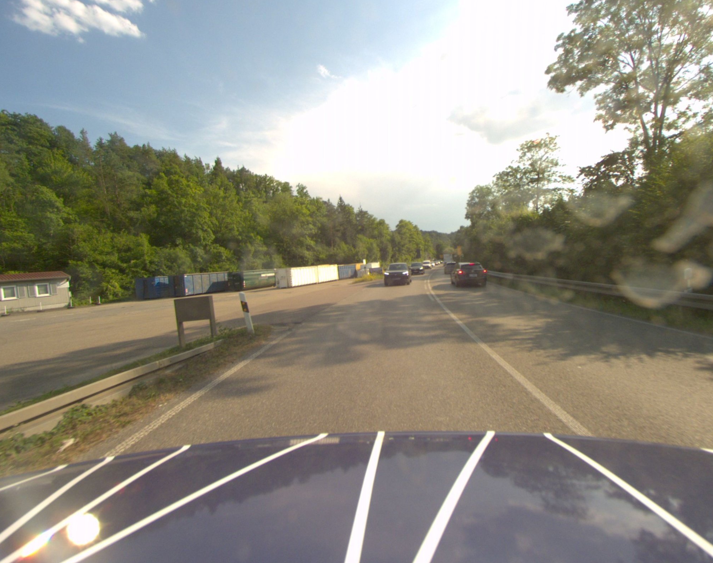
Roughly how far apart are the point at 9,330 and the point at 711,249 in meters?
31.5

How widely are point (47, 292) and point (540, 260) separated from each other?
151 feet

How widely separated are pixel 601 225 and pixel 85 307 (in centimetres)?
4332

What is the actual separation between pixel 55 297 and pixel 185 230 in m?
18.4

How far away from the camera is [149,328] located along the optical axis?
51.4 feet

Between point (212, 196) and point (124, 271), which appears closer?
point (124, 271)

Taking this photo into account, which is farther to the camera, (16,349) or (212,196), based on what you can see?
(212,196)

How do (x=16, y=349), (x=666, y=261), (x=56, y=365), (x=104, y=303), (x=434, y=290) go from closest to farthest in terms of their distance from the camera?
(x=666, y=261) < (x=56, y=365) < (x=16, y=349) < (x=434, y=290) < (x=104, y=303)

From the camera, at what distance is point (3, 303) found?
33757 mm

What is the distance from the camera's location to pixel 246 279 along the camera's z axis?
43.2m

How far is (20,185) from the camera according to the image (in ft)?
156

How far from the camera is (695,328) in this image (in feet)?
20.6

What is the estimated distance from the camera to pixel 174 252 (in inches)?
1889

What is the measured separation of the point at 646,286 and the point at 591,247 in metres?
2.74

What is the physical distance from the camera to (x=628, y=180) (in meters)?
18.7

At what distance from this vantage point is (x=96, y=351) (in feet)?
37.8

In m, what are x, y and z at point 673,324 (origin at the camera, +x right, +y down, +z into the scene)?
(7.15, 0.98, 6.78)

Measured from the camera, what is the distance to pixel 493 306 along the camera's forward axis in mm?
11265

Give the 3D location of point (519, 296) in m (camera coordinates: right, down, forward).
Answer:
(7.32, 0.66, 13.99)

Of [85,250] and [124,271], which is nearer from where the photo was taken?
[85,250]

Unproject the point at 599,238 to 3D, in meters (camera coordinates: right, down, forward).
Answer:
(9.39, -1.66, 11.71)

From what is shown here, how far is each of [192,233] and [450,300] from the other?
177 ft

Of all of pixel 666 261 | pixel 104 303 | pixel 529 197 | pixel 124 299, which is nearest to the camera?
pixel 666 261
